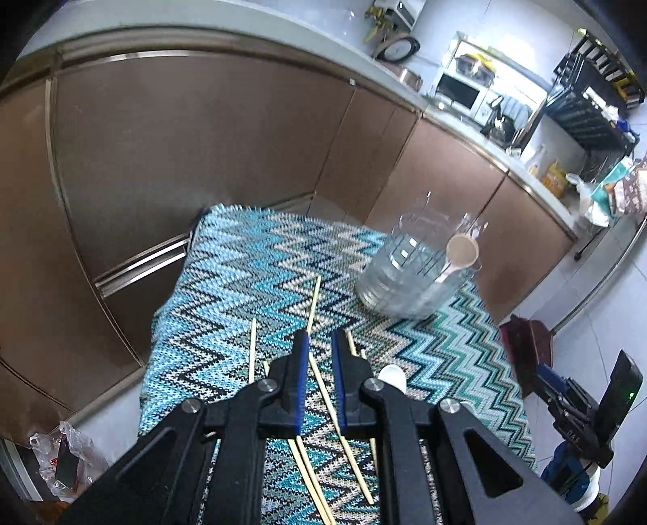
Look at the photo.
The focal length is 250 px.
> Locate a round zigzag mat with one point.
No round zigzag mat in this image
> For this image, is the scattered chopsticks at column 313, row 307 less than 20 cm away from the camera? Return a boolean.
False
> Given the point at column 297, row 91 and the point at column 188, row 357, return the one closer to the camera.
The point at column 188, row 357
